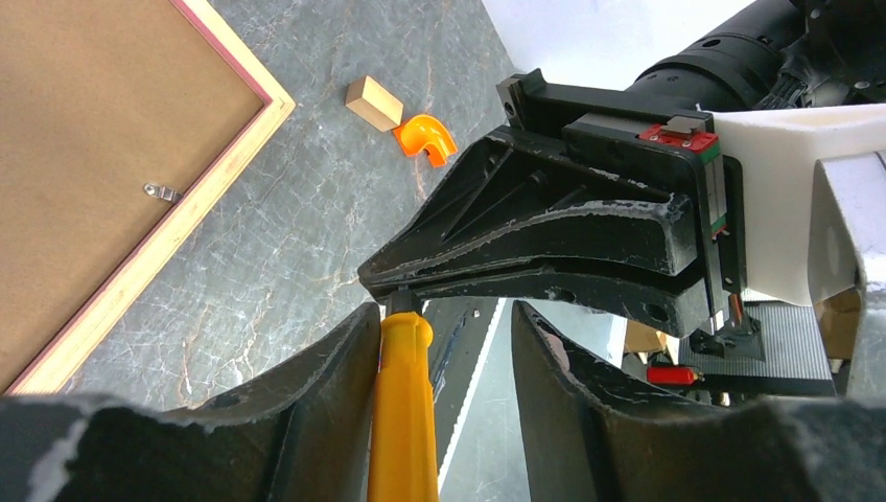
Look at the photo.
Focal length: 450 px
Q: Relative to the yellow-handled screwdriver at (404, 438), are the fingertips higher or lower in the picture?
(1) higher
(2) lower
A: 1
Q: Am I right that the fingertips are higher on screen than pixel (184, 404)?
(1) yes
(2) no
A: 1
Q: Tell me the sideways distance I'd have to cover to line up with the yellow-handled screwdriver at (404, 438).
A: Left by 0.9cm.
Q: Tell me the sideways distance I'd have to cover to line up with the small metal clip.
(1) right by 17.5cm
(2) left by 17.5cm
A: 2
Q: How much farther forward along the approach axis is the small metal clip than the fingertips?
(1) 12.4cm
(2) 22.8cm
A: 1
